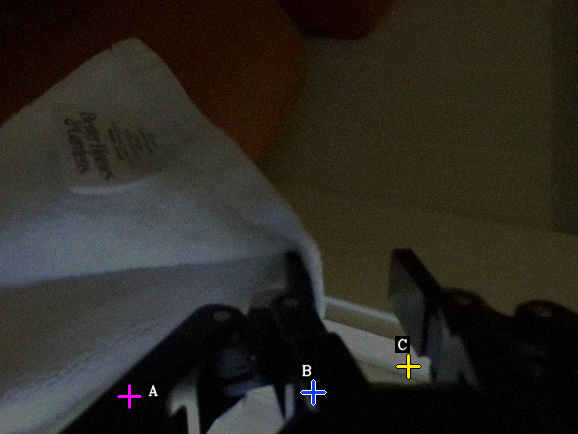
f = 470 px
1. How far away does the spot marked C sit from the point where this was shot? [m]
0.343 m.
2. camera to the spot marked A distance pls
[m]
0.089 m.
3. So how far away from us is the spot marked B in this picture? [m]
0.087 m.
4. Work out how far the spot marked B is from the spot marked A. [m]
0.036 m.
